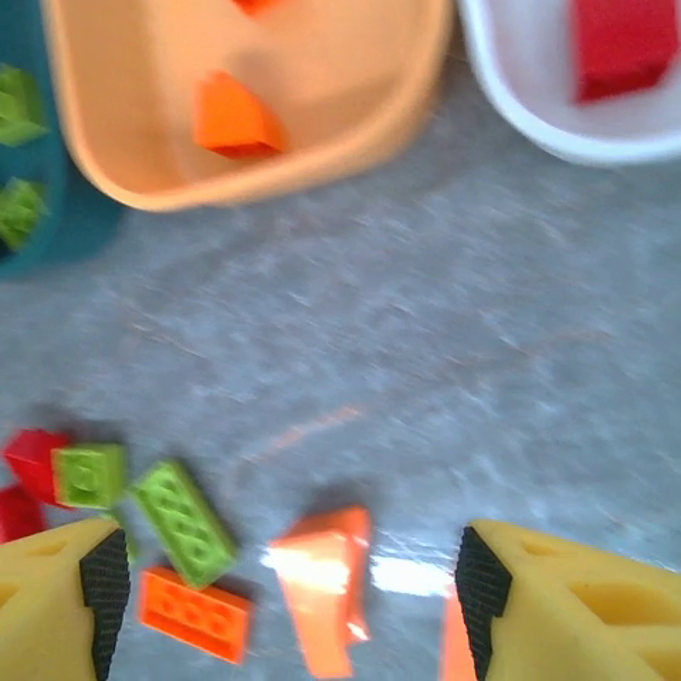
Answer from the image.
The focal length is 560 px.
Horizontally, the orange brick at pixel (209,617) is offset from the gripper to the left.
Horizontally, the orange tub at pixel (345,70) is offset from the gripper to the right.
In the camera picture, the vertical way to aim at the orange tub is up.
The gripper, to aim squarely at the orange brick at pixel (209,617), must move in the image down.
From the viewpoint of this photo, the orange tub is 10.1 in away.
